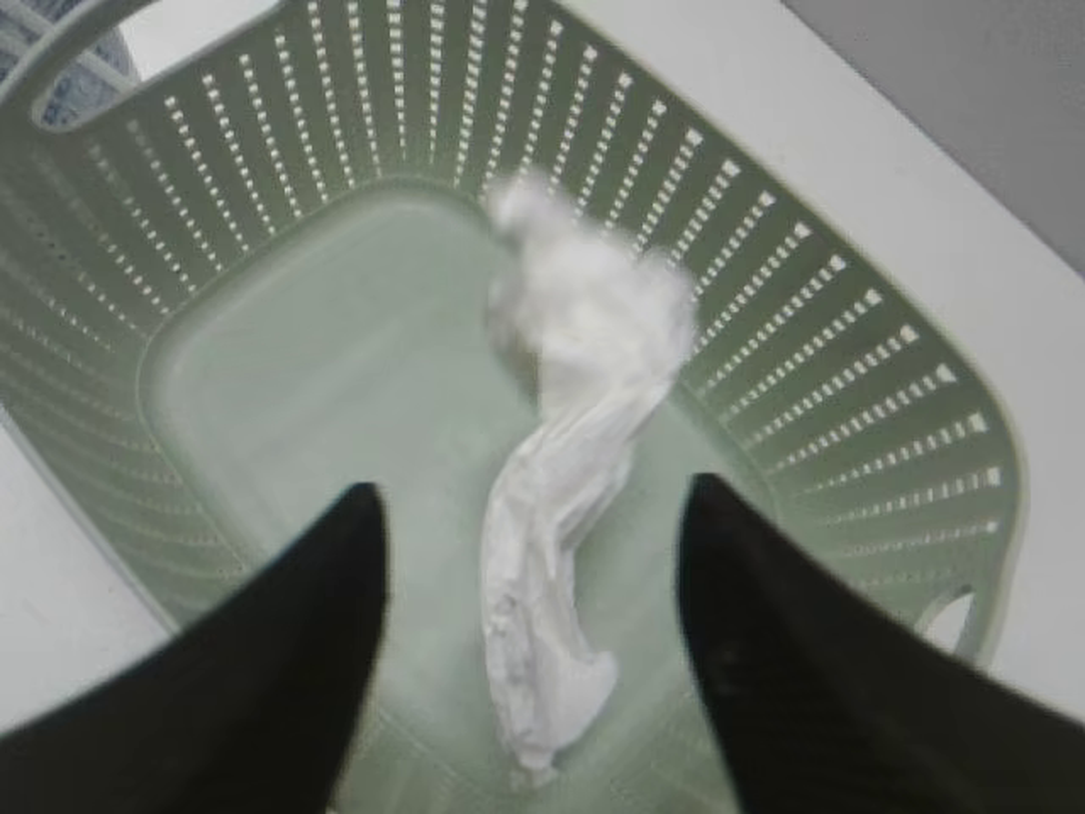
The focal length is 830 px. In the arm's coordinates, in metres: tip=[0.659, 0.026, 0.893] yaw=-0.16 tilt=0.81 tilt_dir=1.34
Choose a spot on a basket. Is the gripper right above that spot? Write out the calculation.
Basket: pixel (250, 258)
Where the gripper would land: (503, 621)
Offset right in the image ≈ -0.076 m
Offset up in the image ≈ 0.106 m
Image right, in the arm's axes = (cos(yaw), sin(yaw)) = (cos(-0.16), sin(-0.16)) = (0.987, -0.159)
Image up, in the arm's axes = (-sin(yaw), cos(yaw)) = (0.159, 0.987)
Move = offset right × image right + offset up × image up = -0.076 × (0.987, -0.159) + 0.106 × (0.159, 0.987) = (-0.058, 0.117) m
Goal = tip + move = (0.659, 0.026) + (-0.058, 0.117) = (0.601, 0.143) m
Distance to move = √((-0.058)² + 0.117²) = 0.131 m
Lined up (within 0.02 m)? 0.131 ≥ 0.02, so no
